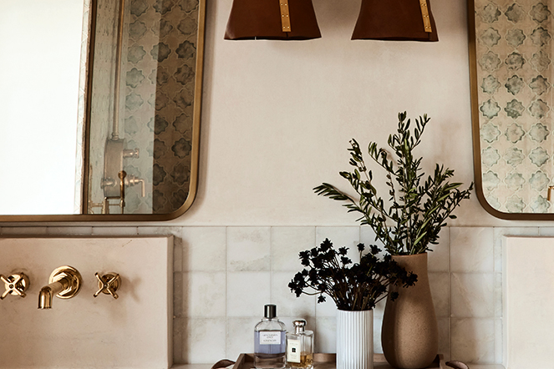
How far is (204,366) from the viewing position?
6.68 feet

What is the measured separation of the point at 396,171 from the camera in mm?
1975

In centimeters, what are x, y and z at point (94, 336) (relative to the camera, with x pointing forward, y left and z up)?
(202, 38, -31)

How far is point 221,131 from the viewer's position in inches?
79.4

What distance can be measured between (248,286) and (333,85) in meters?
0.47

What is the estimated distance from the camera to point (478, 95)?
1.94 m

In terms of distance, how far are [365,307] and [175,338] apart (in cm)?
44

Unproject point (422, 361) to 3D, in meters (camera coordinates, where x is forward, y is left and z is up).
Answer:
(1.88, -0.29, -0.35)

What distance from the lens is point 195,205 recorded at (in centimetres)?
203

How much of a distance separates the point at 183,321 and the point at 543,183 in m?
0.82

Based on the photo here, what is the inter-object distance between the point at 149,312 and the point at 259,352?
24cm

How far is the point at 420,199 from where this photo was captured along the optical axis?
1.98 metres

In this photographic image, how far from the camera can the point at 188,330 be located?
6.73ft

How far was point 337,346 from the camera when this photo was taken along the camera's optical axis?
1.89 metres

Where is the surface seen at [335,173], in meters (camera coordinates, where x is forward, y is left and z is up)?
(2.01, -0.13, 0.02)

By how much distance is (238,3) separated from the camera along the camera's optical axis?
186cm

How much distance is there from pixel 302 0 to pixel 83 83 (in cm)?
49

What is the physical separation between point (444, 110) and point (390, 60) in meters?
0.16
